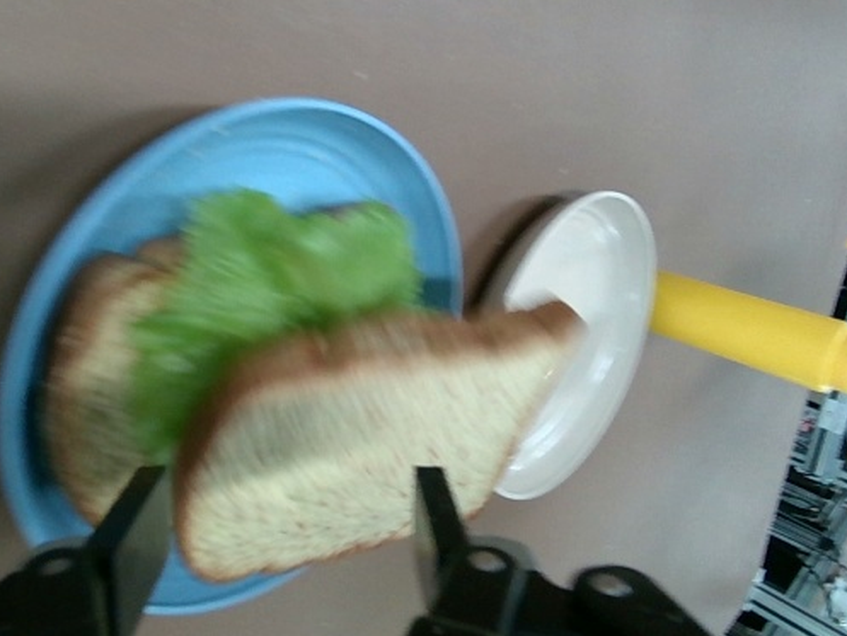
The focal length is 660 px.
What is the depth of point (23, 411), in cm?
19.9
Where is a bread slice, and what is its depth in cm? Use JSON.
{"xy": [299, 457], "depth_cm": 20.4}
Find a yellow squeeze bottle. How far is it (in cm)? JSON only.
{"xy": [801, 346], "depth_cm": 42.9}
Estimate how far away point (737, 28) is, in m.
0.522
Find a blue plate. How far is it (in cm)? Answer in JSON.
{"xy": [314, 154], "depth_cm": 25.6}
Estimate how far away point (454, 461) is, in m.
0.232
